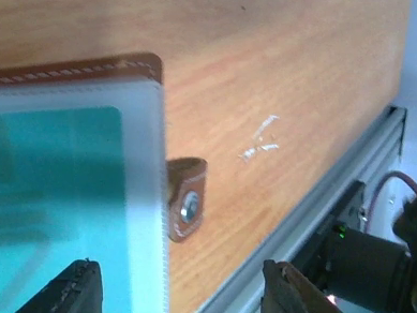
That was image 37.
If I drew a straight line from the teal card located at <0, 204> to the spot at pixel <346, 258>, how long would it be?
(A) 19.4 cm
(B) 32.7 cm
B

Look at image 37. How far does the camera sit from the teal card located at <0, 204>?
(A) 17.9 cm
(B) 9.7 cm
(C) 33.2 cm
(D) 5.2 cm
B

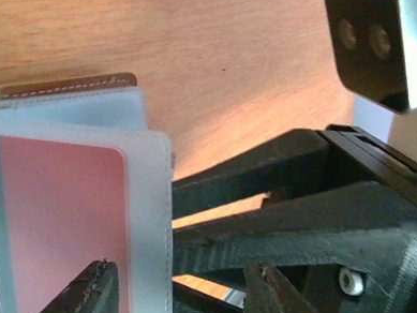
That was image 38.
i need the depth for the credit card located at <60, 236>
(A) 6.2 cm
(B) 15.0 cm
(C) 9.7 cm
C

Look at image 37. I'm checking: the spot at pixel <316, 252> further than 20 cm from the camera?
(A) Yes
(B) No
A

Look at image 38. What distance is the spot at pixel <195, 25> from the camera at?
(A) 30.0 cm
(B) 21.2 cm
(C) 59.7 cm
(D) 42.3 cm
B

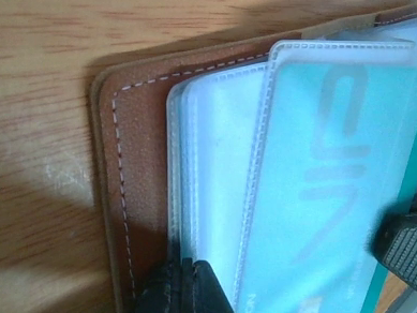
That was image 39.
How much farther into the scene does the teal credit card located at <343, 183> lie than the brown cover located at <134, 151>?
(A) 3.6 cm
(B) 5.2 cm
A

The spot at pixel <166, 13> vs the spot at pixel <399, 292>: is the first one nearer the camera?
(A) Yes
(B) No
A

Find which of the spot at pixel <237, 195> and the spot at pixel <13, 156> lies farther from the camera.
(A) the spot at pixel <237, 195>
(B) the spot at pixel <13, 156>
A

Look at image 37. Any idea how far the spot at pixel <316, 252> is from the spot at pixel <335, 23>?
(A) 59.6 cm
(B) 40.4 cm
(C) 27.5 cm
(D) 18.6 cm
D

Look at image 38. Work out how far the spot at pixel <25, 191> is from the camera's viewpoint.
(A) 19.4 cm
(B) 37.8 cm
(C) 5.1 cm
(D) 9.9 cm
D

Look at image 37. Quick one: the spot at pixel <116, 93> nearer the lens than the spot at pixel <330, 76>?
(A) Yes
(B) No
A

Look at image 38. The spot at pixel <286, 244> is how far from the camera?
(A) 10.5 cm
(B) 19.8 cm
A

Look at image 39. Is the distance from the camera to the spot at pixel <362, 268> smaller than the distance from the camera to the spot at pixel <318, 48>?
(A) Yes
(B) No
B

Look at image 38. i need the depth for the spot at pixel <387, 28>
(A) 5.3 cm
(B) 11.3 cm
B

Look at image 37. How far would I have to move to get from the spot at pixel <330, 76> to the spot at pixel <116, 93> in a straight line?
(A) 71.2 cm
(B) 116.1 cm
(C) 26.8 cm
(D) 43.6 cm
C

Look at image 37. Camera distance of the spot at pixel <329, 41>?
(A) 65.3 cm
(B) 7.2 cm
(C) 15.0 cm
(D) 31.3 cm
D

